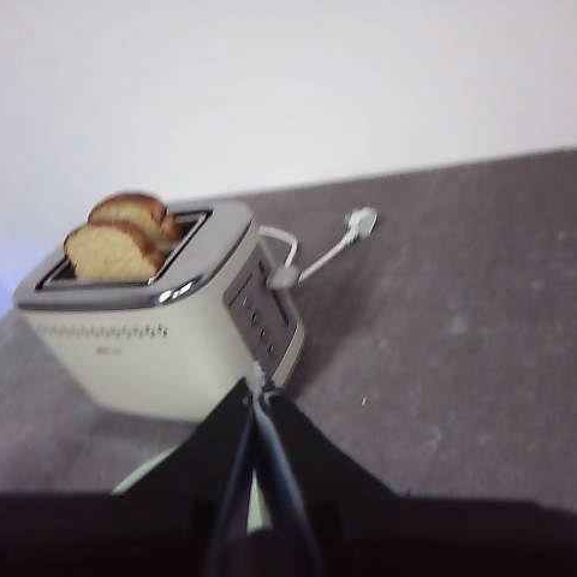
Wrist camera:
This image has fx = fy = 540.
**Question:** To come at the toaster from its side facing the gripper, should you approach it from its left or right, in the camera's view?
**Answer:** Right.

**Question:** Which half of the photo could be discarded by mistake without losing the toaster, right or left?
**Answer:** Right.

